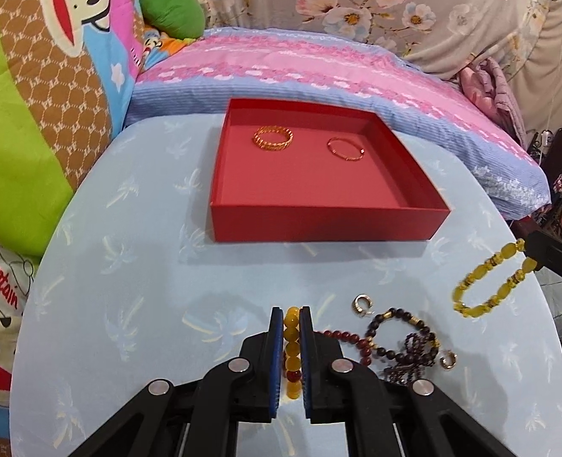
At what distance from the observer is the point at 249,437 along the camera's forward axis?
0.14m

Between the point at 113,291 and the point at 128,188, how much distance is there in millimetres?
140

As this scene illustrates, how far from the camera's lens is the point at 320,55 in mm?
734

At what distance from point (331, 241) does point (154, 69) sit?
1.937 feet

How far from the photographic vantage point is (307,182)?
316 mm

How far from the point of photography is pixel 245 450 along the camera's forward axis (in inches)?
5.10

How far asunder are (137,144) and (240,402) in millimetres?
395

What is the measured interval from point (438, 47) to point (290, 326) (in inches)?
55.60

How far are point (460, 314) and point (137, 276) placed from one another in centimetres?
32.0

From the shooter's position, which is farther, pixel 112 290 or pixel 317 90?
pixel 317 90

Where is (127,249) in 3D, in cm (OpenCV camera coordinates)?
(-15.0, 1.8, 22.4)

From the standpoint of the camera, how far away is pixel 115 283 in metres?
0.20

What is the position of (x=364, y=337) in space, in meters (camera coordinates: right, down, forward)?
(0.069, 0.090, 0.195)

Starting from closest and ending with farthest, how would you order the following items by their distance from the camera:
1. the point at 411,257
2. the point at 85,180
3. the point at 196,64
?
1. the point at 411,257
2. the point at 85,180
3. the point at 196,64

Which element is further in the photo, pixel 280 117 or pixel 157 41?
pixel 157 41

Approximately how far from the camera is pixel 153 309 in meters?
0.19

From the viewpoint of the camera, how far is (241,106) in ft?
1.21

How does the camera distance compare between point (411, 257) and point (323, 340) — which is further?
point (411, 257)

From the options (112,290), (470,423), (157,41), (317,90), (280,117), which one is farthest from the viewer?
(157,41)

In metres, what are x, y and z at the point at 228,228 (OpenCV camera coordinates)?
(-0.046, -0.001, 0.226)

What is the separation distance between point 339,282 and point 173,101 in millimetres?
450

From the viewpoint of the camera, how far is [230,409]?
0.06 m

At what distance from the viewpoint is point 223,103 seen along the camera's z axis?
45.5cm
